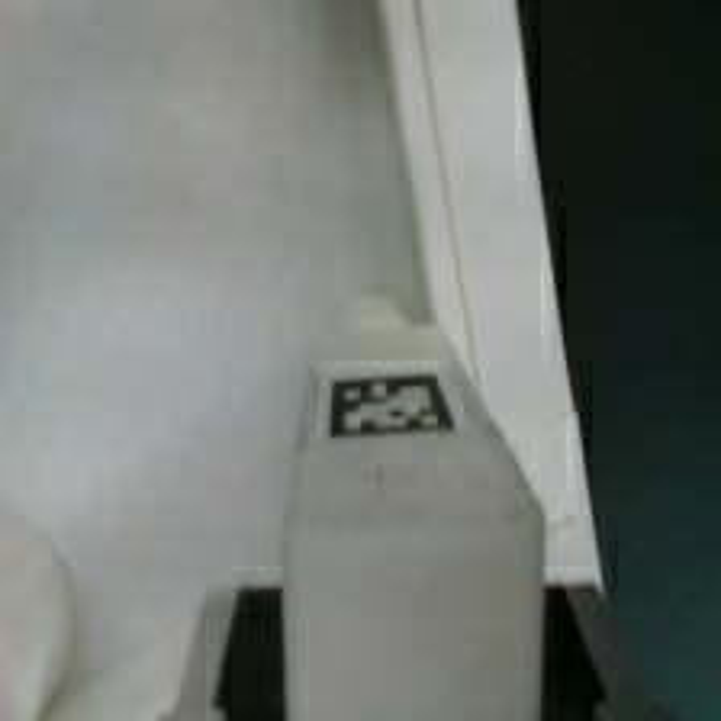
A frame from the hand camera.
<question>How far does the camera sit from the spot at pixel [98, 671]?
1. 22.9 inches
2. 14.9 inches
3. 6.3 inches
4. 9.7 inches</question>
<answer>3</answer>
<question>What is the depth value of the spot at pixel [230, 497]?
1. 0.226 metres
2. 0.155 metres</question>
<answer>2</answer>
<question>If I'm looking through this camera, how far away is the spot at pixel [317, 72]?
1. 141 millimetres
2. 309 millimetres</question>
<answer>1</answer>
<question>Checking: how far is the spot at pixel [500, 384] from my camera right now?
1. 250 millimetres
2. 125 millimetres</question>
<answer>2</answer>
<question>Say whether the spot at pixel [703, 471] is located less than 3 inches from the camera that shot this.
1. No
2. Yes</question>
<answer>1</answer>
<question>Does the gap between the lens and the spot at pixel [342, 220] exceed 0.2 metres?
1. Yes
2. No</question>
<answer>2</answer>
